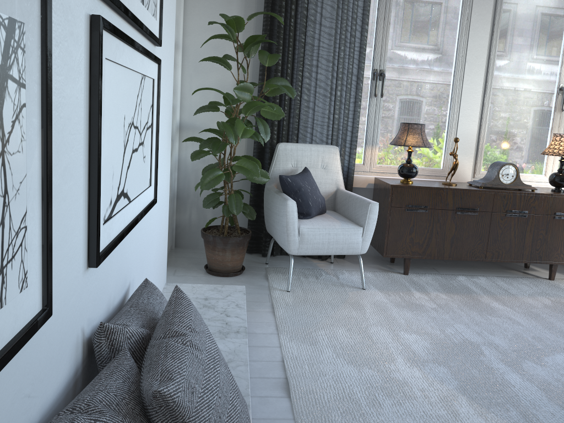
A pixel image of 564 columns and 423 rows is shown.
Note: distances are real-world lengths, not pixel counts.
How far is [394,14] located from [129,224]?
109 inches

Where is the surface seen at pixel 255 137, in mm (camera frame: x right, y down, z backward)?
(-153, -316, -2858)

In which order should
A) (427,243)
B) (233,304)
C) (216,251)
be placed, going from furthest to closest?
(427,243)
(216,251)
(233,304)

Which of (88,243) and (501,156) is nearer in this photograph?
(88,243)

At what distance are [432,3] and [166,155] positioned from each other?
2374 millimetres

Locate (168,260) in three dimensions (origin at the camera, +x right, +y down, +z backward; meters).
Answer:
(-0.75, 0.45, -3.24)

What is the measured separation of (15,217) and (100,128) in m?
0.40

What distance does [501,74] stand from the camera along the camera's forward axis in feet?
11.8

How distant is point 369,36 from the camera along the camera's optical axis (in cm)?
347

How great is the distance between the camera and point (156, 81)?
1691mm

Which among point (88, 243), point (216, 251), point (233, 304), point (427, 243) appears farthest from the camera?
point (427, 243)

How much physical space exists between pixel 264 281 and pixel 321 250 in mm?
415

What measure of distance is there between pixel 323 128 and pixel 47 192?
2721 millimetres

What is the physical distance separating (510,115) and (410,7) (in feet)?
3.61

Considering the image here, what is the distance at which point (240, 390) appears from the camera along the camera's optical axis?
149 cm

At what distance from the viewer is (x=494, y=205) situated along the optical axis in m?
3.20

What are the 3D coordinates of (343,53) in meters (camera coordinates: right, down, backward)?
(0.41, -0.93, -3.29)

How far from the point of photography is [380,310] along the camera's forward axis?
2594mm

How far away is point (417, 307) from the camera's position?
268 centimetres

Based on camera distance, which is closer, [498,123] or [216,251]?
[216,251]

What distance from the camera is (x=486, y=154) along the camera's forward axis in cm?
368

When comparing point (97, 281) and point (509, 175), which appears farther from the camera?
point (509, 175)

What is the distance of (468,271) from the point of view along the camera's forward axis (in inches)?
136
